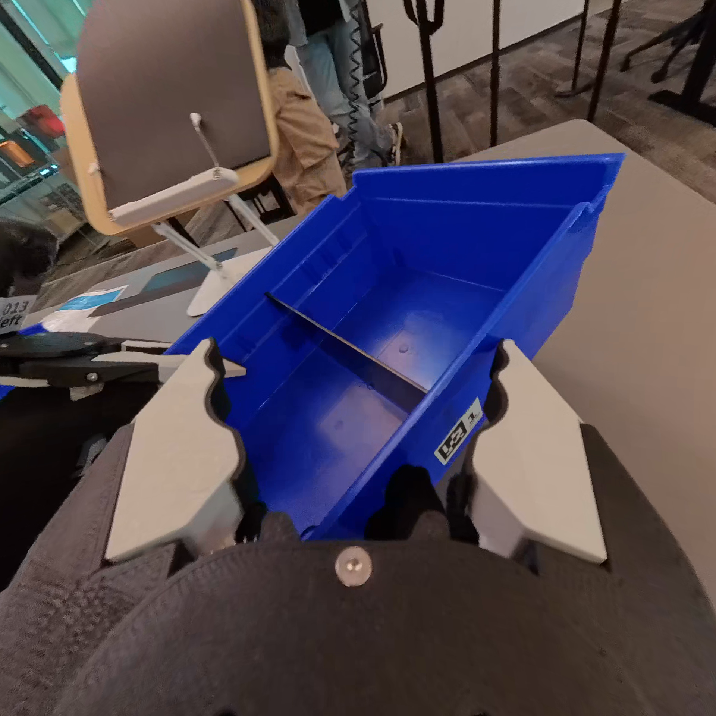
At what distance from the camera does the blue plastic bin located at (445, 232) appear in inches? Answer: ~10.1 inches.
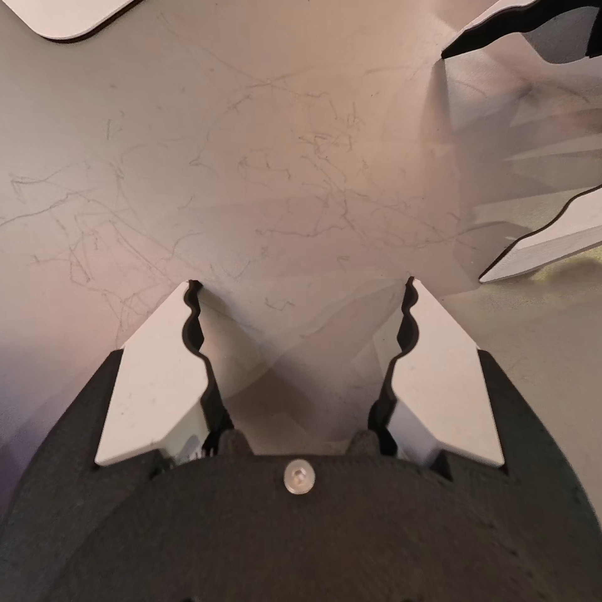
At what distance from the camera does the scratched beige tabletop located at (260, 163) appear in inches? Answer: ~6.4 inches.
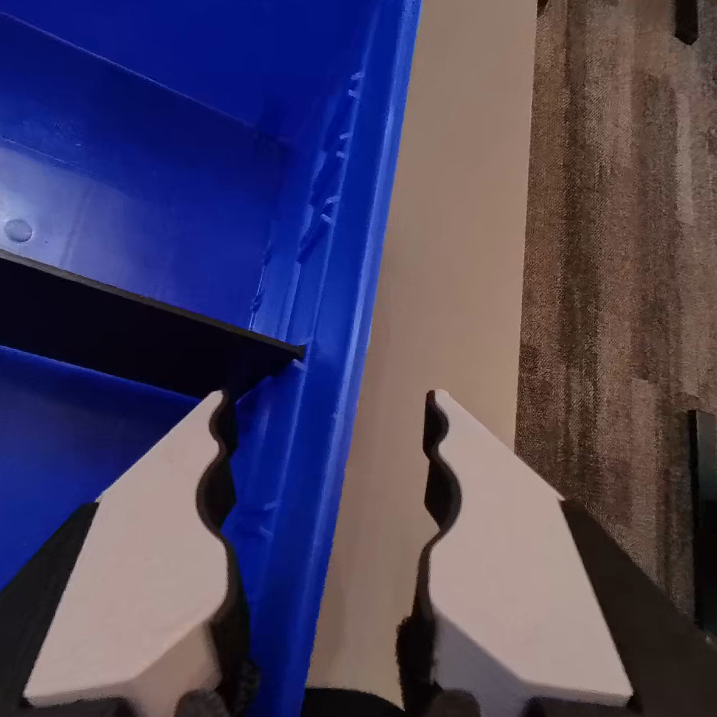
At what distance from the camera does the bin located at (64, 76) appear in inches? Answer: ~8.4 inches.
